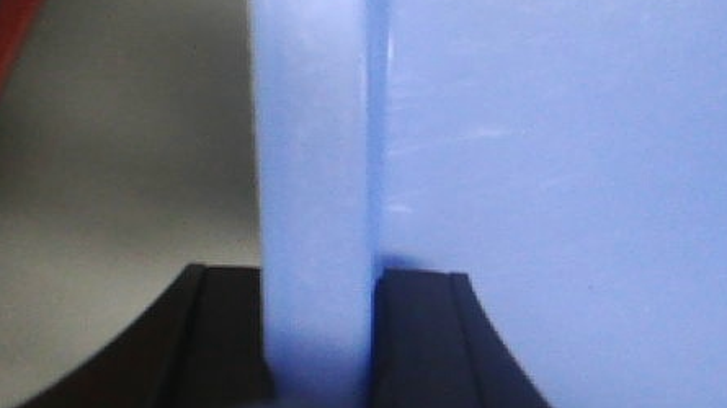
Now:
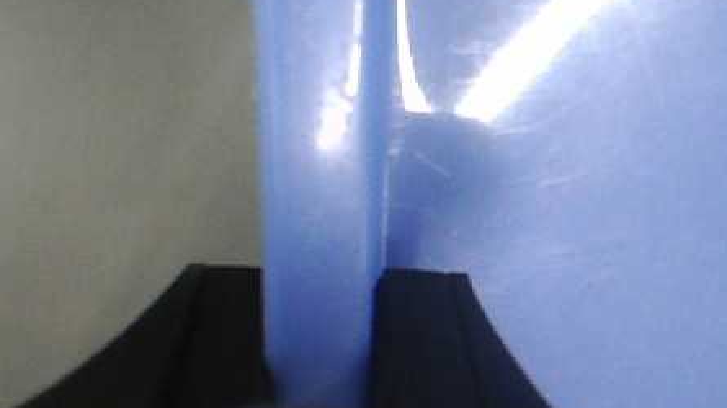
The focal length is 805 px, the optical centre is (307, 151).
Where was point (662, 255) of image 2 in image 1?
[675, 260]
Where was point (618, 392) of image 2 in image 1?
[629, 399]
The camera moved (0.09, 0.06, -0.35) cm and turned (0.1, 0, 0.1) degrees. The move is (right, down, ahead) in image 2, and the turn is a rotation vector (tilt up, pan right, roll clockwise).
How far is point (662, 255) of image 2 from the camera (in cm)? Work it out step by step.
In image 1: (675, 260)
Lens distortion: small
Without the rotation = (675, 260) rotated by (-0.1, 0, -0.1) degrees = (675, 261)
Parallax in x = 675 - 662 = 13 px
Pixels from centre = 675 - 307 = 368 px
Depth = (focal length * move right - pixels from centre * move ahead) / parallax = (805 * 0.09 - 368 * (-0.35)) / 13 = (72.45 - (-128.8)) / 13 = 201.25 / 13 = 15.5 cm
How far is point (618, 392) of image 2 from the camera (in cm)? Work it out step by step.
In image 1: (629, 399)
Lens distortion: small
Without the rotation = (629, 399) rotated by (-0.1, 0, -0.1) degrees = (630, 400)
Parallax in x = 630 - 618 = 12 px
Pixels from centre = 630 - 307 = 323 px
Depth = (focal length * move right - pixels from centre * move ahead) / parallax = (805 * 0.09 - 323 * (-0.35)) / 12 = (72.45 - (-113.05)) / 12 = 185.5 / 12 = 15.5 cm
